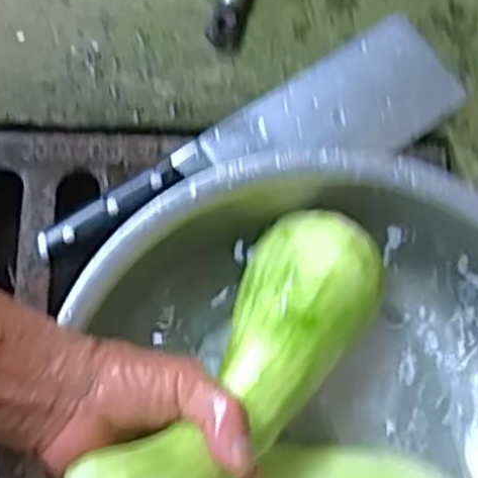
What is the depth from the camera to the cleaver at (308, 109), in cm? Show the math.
Edges: (45, 259), (416, 30)
Real size across the view: about 29.3 cm
Apparent size = sqrt((416 - 45)^2 + (259 - 30)^2) = 436 px
Focal length: about 790 px
Depth = focal length * real size / apparent size = 790 * 29.3 / 436 = 53.1 cm
